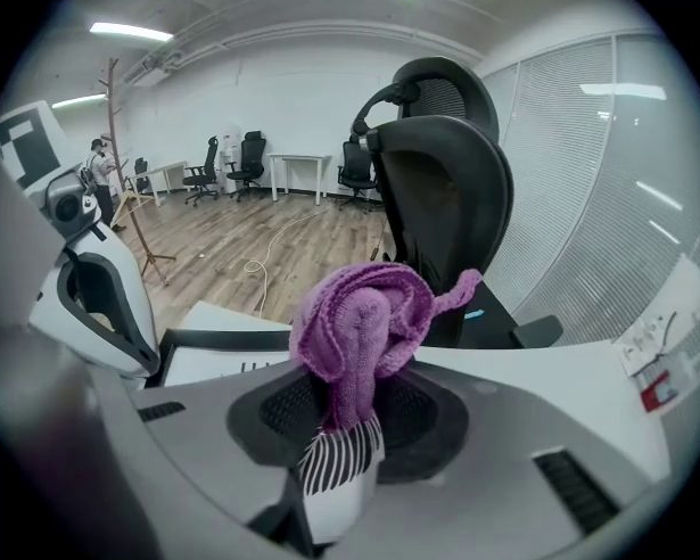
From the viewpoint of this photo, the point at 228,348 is 11.2 cm away.
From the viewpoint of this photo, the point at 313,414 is 8.5 cm away.
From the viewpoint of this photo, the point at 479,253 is 14.9 cm away.
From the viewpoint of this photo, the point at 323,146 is 238.3 cm away.
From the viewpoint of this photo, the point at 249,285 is 118.6 cm away.
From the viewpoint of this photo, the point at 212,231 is 166.8 cm away.
